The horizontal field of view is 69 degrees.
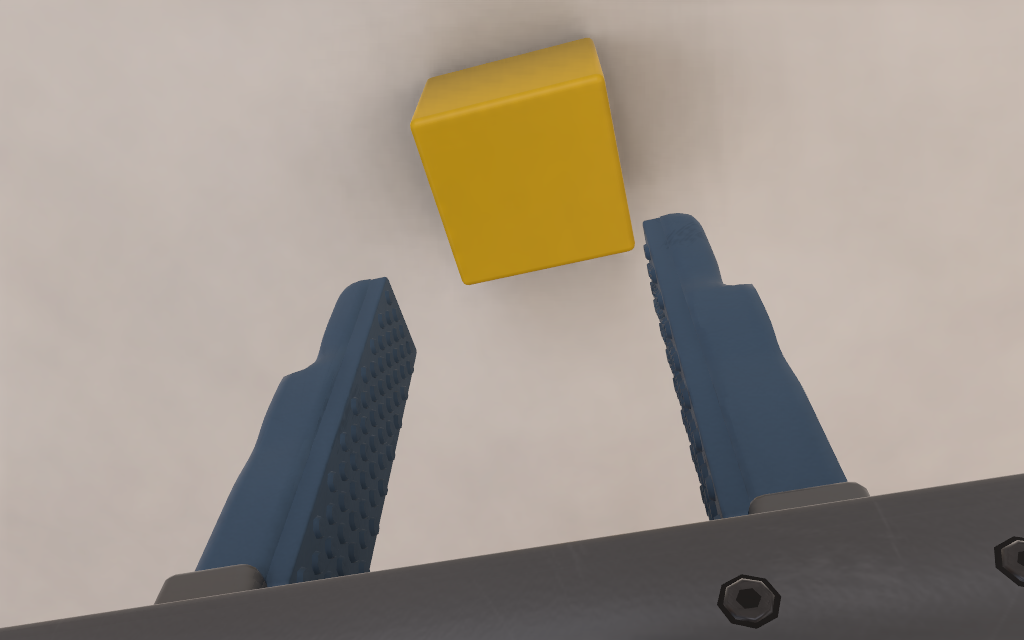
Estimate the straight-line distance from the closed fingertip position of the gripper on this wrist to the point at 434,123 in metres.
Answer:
0.059

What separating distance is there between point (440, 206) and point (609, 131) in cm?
4.8

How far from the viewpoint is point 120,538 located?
0.337 metres

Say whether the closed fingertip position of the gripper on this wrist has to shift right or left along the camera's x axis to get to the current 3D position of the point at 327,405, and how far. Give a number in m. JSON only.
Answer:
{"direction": "left", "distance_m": 0.032}

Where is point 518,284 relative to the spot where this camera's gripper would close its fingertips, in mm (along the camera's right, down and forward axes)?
(0, -6, 106)

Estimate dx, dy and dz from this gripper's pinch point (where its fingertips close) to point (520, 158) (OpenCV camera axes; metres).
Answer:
(0.000, -0.035, 0.039)

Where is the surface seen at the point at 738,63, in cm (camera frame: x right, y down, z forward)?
(6.6, -7.4, 21.8)

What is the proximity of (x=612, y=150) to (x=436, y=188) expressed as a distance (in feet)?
0.153

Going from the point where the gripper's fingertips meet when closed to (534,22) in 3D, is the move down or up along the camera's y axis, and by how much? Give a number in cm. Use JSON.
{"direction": "up", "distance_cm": 7.8}

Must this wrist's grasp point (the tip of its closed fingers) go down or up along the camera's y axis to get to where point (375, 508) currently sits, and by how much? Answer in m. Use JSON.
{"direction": "down", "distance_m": 0.037}

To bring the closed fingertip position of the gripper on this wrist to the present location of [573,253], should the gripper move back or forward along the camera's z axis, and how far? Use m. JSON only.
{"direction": "forward", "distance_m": 0.054}

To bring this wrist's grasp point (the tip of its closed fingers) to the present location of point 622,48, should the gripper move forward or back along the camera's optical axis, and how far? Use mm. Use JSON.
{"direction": "forward", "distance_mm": 62}

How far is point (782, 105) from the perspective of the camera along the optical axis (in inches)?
8.83

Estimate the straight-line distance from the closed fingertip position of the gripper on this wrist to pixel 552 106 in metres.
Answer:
0.056

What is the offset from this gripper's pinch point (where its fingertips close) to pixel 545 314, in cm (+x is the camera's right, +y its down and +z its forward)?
(1.0, 0.4, 11.3)

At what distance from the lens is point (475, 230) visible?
0.671 ft

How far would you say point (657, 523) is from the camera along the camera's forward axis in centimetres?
32.6

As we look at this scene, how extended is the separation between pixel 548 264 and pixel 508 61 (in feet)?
0.193

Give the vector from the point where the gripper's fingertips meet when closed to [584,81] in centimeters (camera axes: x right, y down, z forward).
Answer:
(1.5, -5.2, 2.8)

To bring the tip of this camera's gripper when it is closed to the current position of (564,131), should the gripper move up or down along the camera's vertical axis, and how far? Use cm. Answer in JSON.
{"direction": "up", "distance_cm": 4.1}
